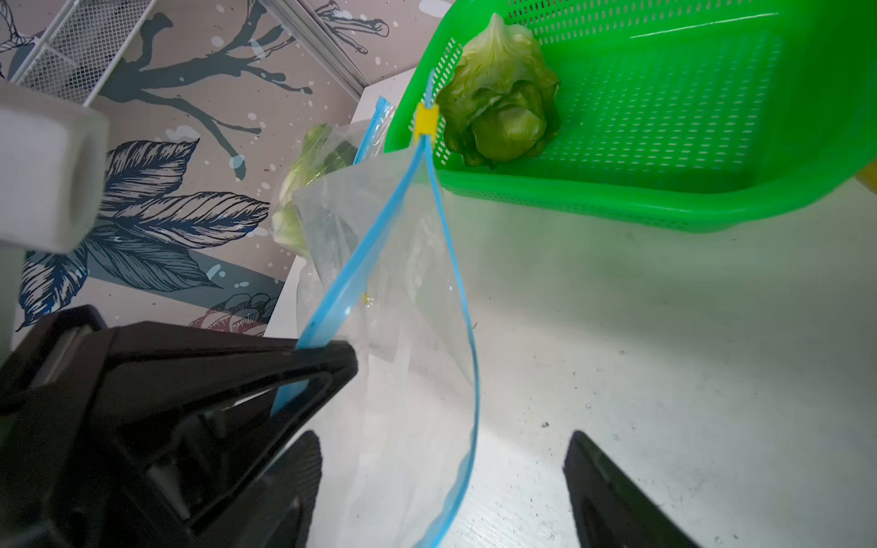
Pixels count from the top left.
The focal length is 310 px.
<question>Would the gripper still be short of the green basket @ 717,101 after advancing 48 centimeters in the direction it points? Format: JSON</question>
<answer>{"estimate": false}</answer>
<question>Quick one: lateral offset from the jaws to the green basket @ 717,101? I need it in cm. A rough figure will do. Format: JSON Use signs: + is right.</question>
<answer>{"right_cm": 24}</answer>
